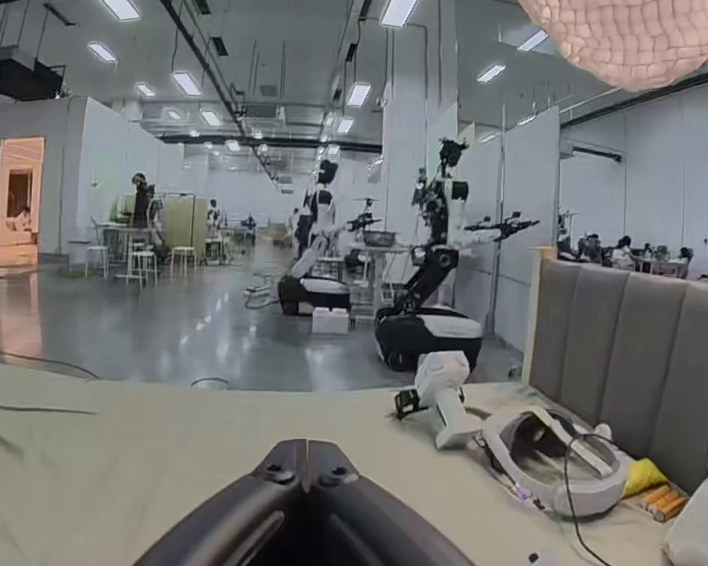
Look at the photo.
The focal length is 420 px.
Give me the range from the camera to point (x=281, y=334).
[1] 1.6 metres [2] 7.1 metres [3] 3.4 metres
Answer: [3] 3.4 metres
Give an estimate of the distance between point (x=111, y=79) and point (x=281, y=334).
[1] 27.0 metres [2] 13.2 metres [3] 6.4 metres
Answer: [3] 6.4 metres
Please report the distance between the lens and point (x=533, y=502).
[1] 2.7 metres [2] 1.3 metres [3] 0.6 metres [4] 0.3 metres
Answer: [3] 0.6 metres
What distance separates point (x=81, y=41) from the camera?
[1] 5.5 metres [2] 2.5 metres [3] 1.6 metres [4] 3.7 metres
Answer: [1] 5.5 metres
Estimate the camera's range to point (x=111, y=79).
[1] 2.9 metres [2] 6.3 metres
Answer: [2] 6.3 metres
